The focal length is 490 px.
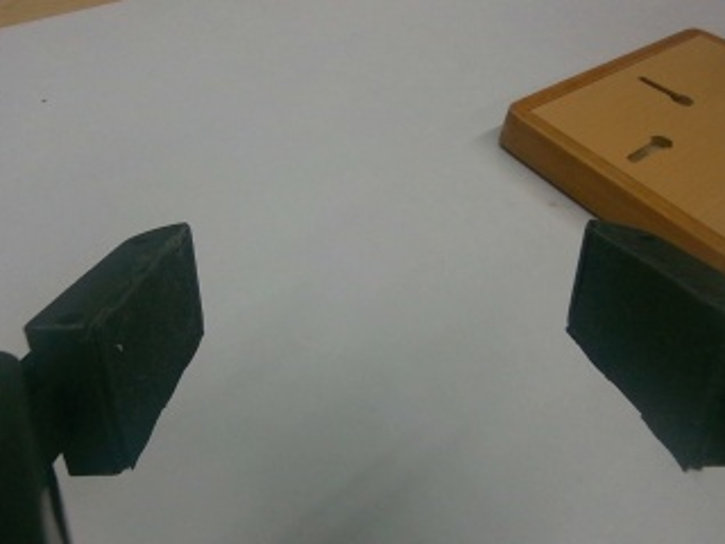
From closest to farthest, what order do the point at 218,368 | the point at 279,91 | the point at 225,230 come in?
the point at 218,368 < the point at 225,230 < the point at 279,91

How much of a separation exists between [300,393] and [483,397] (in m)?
0.061

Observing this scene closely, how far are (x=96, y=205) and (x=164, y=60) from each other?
0.124 m

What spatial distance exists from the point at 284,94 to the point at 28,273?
157mm

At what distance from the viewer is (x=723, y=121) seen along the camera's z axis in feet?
0.816

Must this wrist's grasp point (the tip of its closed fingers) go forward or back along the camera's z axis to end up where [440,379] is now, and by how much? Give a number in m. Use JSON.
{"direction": "forward", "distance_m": 0.061}

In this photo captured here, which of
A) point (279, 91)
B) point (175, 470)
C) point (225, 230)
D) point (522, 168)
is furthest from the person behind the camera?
point (279, 91)

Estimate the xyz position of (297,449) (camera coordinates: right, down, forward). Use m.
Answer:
(-0.020, 0.054, 0.150)

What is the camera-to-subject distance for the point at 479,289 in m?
0.195

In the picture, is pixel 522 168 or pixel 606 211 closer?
pixel 606 211

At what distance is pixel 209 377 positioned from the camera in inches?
6.43

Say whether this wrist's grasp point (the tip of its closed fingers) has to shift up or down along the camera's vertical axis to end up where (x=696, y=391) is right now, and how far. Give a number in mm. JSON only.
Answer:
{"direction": "down", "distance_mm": 22}

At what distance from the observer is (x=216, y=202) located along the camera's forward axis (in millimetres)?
216

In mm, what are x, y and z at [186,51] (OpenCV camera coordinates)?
(-107, -134, 296)

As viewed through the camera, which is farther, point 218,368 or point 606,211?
point 606,211

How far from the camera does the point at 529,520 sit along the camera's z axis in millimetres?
142

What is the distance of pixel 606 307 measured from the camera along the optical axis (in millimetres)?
90

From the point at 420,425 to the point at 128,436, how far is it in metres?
0.104

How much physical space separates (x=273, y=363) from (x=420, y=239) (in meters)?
0.083

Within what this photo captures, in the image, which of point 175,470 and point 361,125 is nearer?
point 175,470

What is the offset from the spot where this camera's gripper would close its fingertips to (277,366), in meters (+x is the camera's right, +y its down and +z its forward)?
(-0.032, 0.037, 0.060)

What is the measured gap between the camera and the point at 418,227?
214 millimetres

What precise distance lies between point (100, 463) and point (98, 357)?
0.017 m

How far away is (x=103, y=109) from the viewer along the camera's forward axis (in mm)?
253

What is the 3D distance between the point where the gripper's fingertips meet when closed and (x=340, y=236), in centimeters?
10.1

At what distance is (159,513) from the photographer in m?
0.136

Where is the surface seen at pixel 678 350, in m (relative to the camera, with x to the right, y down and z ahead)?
(0.049, 0.012, 0.076)
